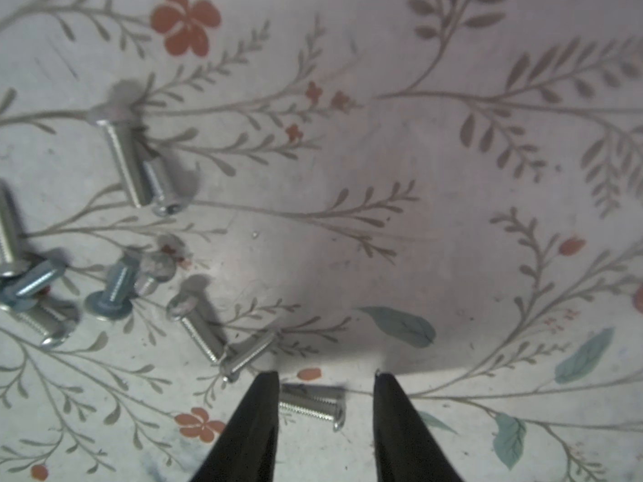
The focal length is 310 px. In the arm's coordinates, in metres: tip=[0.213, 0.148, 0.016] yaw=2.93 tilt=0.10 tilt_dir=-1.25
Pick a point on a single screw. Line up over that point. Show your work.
Single screw: pixel (311, 406)
Spot straight below the gripper: (327, 368)
Error right in the image ≈ -0.006 m
Error up in the image ≈ -0.016 m
Image right, in the arm's axes = (cos(yaw), sin(yaw)) = (cos(2.93), sin(2.93)) = (-0.978, 0.210)
Image up, in the arm's axes = (-sin(yaw), cos(yaw)) = (-0.210, -0.978)
Move = error right · image right + error up · image up = -0.006 · (-0.978, 0.210) + (-0.016) · (-0.210, -0.978) = (0.009, 0.014) m
New position = tip + move = (0.213, 0.148) + (0.009, 0.014) = (0.222, 0.162) m
Length of the move = √(0.009² + 0.014²) = 0.017 m
Lined up before the move (within 0.02 m)? 0.017 < 0.02, so yes
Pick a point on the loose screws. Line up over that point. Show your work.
Loose screws: pixel (114, 291)
Spot straight below the gripper: (327, 368)
Error right in the image ≈ -0.060 m
Error up in the image ≈ 0.032 m
Image right, in the arm's axes = (cos(yaw), sin(yaw)) = (cos(2.93), sin(2.93)) = (-0.978, 0.210)
Image up, in the arm's axes = (-sin(yaw), cos(yaw)) = (-0.210, -0.978)
Move = error right · image right + error up · image up = -0.060 · (-0.978, 0.210) + 0.032 · (-0.210, -0.978) = (0.052, -0.044) m
New position = tip + move = (0.213, 0.148) + (0.052, -0.044) = (0.265, 0.104) m
Length of the move = √(0.052² + (-0.044)²) = 0.068 m
Lined up before the move (within 0.02 m)? 0.068 ≥ 0.02, so no
